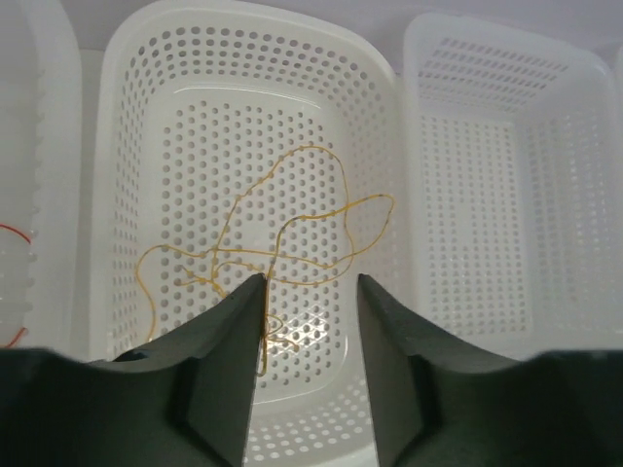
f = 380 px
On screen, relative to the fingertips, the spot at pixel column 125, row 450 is lower.
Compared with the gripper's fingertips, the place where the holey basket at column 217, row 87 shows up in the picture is higher.
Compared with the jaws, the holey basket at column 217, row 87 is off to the left.
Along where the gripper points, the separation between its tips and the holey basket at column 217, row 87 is 26.4 centimetres.
